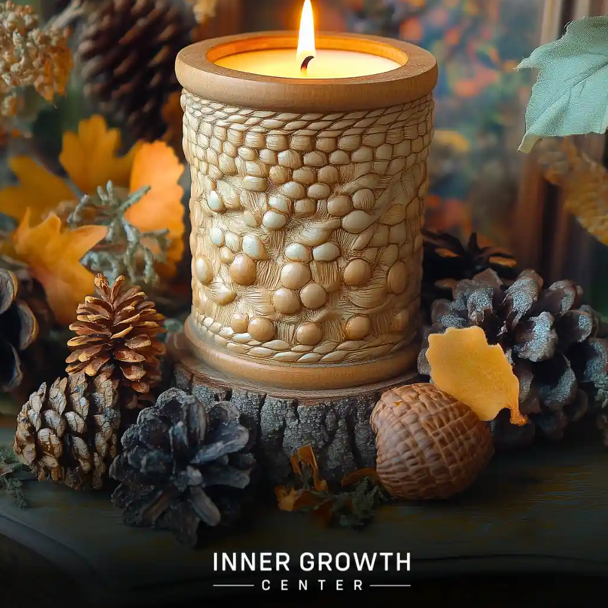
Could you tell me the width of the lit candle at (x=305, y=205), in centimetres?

The span of the lit candle at (x=305, y=205) from edge to edge is 7.2 centimetres.

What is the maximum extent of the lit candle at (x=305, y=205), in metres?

A ruler laid along the lit candle at (x=305, y=205) would read about 0.121 metres.

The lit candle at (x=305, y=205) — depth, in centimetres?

The lit candle at (x=305, y=205) lies at roughly 49.0 centimetres from the camera.

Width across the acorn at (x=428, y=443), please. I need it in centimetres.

The estimated width of the acorn at (x=428, y=443) is 3.5 centimetres.

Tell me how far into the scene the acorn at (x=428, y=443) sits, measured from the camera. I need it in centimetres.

The acorn at (x=428, y=443) lies at roughly 47.8 centimetres from the camera.

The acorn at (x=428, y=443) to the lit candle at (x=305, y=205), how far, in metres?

A string stretched from the acorn at (x=428, y=443) to the lit candle at (x=305, y=205) would measure 0.080 metres.

